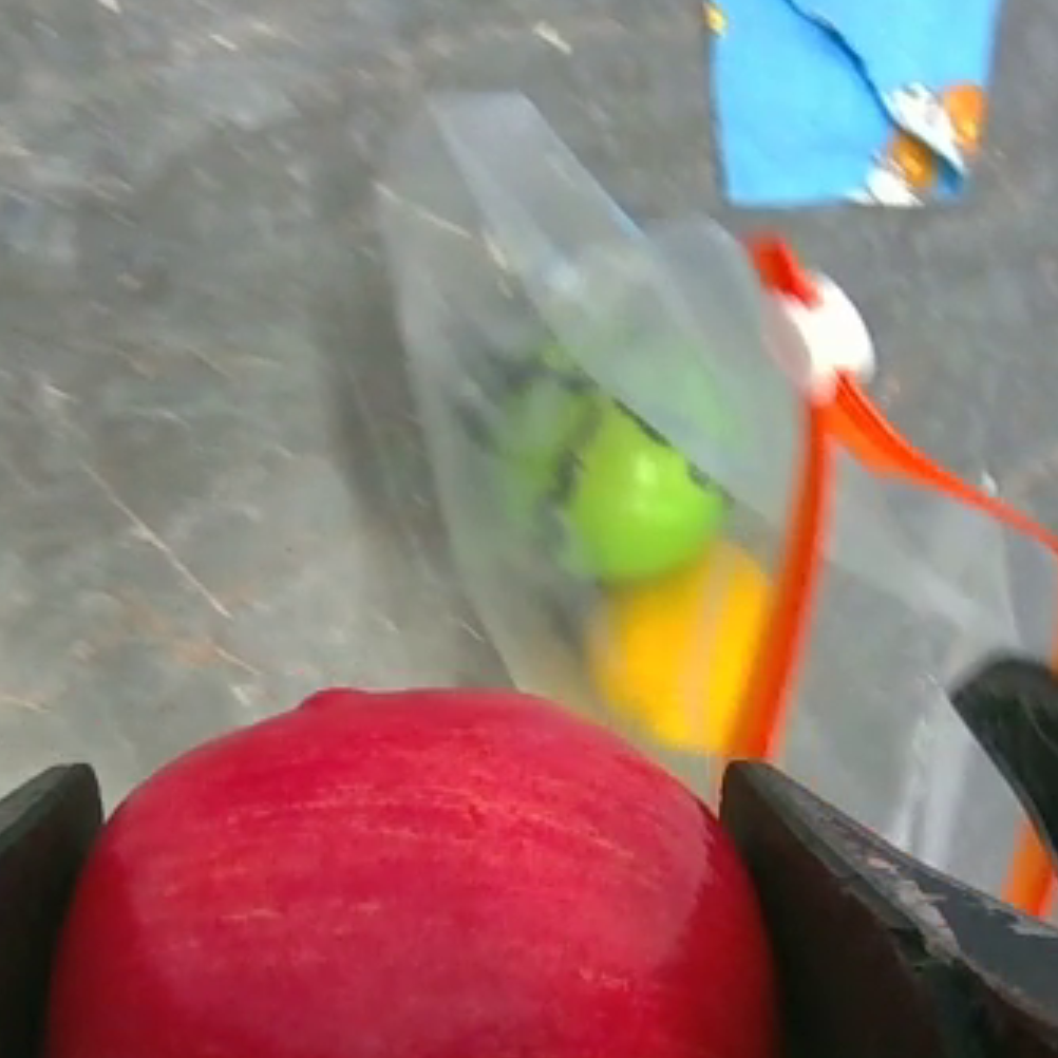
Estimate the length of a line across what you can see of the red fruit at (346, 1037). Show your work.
Real size ~ 6.3 cm
Edge pixels: (52, 1037), (774, 1037)
Size in the image = 774 - 52 = 722 px
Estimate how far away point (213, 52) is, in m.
0.349
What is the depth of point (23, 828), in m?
0.119
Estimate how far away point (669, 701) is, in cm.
39.9
